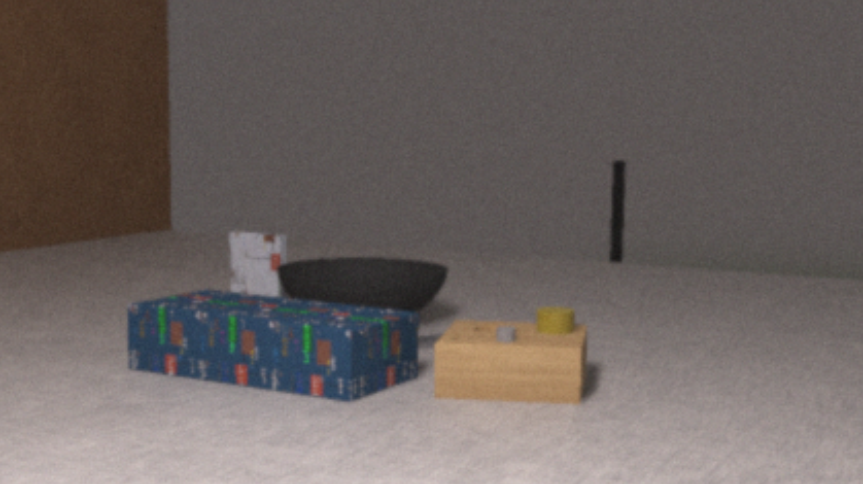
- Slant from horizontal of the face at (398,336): 90°
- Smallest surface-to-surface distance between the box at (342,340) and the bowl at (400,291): 7.9 centimetres
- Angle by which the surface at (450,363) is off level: 90°
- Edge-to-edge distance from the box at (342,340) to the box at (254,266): 14.2 centimetres
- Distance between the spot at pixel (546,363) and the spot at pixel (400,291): 23.4 centimetres
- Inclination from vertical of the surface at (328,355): 0°
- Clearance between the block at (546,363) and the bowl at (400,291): 12.0 centimetres
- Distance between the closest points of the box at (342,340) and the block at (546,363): 2.1 centimetres
